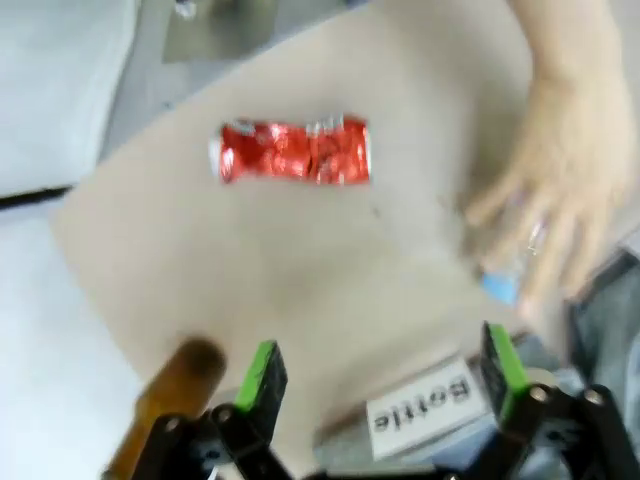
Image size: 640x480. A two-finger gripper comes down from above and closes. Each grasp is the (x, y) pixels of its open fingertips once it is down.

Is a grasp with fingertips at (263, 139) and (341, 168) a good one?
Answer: No

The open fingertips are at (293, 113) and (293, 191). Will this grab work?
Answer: Yes

